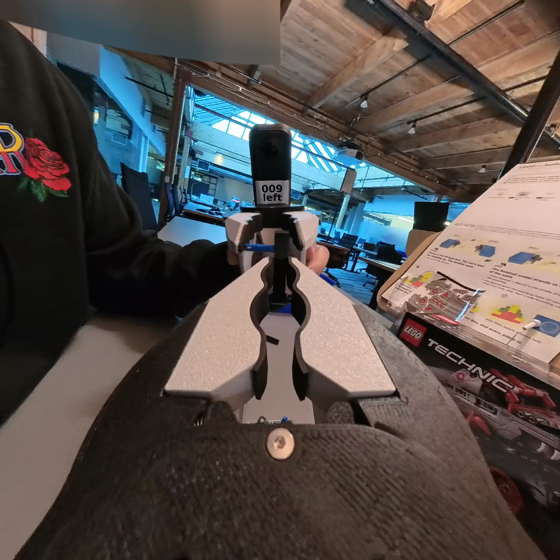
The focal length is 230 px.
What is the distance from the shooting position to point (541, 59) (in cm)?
251.8

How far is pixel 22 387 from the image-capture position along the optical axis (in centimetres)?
21.7

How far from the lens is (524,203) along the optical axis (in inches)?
17.93

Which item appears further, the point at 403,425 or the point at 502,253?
the point at 502,253

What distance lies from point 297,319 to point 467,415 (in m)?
0.288

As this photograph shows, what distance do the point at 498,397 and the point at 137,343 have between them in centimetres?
44.0

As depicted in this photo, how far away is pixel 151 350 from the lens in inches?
2.95

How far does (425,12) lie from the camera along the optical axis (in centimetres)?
231.8

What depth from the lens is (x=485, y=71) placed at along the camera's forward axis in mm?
2982

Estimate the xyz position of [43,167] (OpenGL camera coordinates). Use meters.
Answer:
(-0.236, 0.112, -0.234)

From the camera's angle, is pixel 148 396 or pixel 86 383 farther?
pixel 86 383

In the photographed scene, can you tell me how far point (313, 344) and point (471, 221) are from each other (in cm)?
60.8

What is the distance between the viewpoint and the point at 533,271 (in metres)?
0.372

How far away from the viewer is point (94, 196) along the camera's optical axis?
30.7cm

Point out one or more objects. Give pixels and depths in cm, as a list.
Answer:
- beam [280, 272]: 14.1 cm
- stand [500, 272]: 40.5 cm
- blue pin [259, 248]: 15.3 cm

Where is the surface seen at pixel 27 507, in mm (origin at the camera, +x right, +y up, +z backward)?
(-164, -148, -153)

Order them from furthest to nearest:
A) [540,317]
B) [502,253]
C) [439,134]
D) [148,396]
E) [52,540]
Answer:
[439,134] > [502,253] > [540,317] > [148,396] > [52,540]

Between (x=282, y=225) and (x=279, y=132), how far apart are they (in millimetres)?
97
